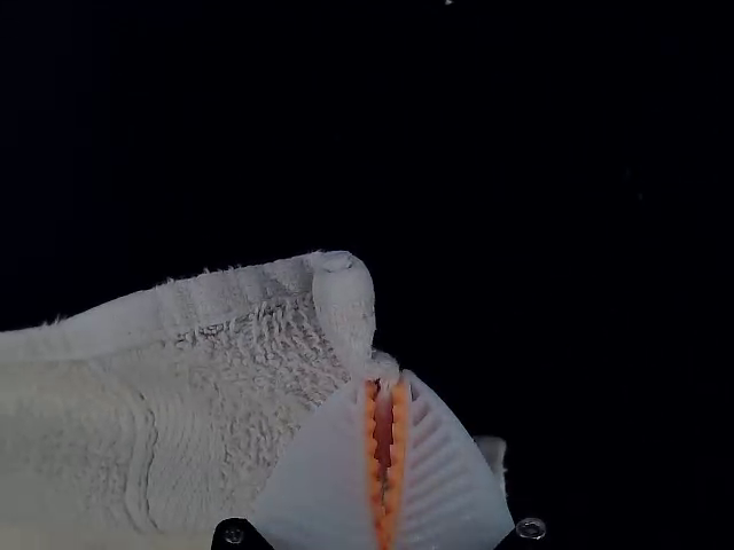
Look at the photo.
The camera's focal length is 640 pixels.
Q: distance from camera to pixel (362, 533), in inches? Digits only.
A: 3.4
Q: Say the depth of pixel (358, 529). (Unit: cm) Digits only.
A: 8.7
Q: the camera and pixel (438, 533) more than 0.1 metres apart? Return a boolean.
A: False
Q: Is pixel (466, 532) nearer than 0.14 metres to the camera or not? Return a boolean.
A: True
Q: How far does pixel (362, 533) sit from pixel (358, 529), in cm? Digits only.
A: 0.1
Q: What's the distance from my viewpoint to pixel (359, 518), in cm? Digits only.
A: 8.9
